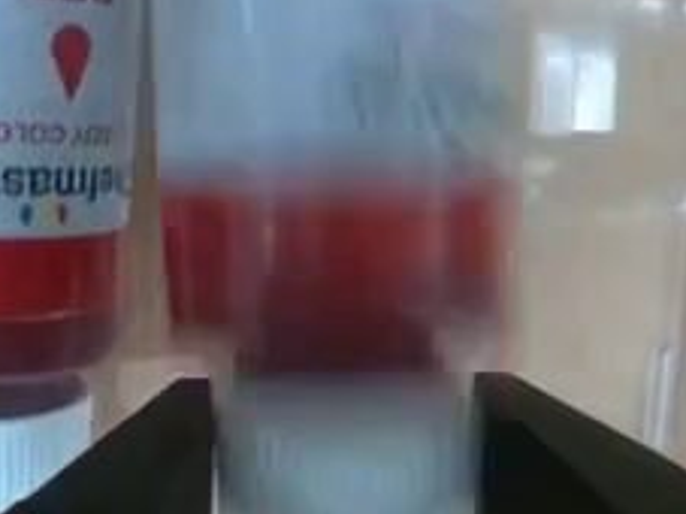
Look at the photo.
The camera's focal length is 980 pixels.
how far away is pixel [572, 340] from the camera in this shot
178 mm
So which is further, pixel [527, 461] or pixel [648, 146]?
Pixel [648, 146]
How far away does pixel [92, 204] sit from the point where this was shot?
117 mm
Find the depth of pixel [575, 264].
175 mm
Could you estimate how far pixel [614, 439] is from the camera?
89 mm
